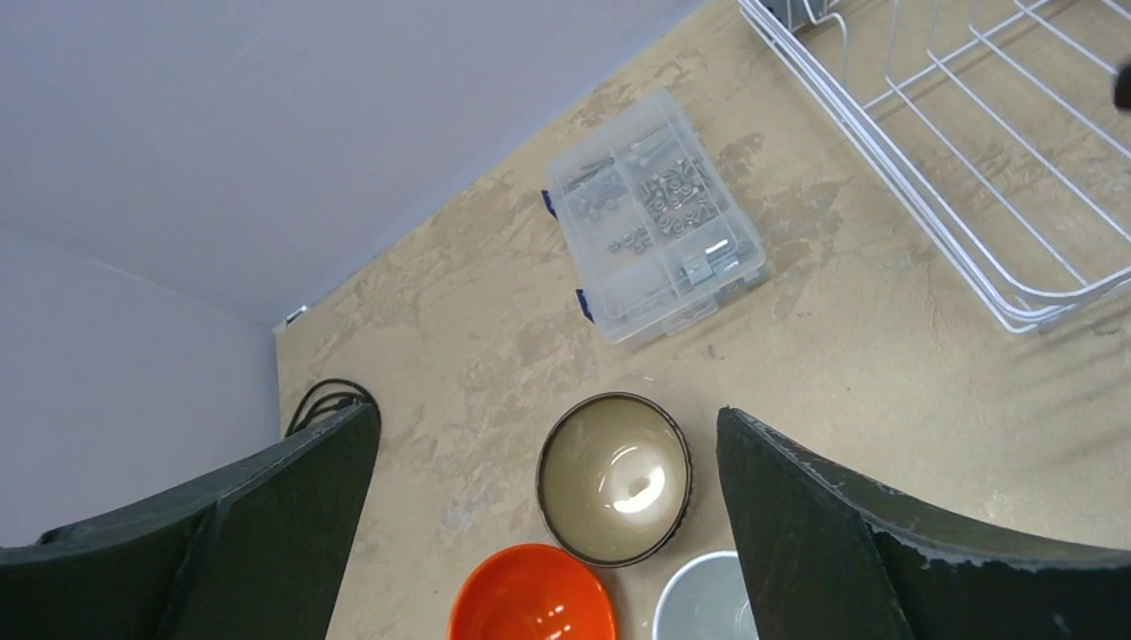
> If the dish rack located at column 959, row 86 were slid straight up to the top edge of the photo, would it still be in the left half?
No
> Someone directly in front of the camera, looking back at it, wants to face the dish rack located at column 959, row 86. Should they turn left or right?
Left
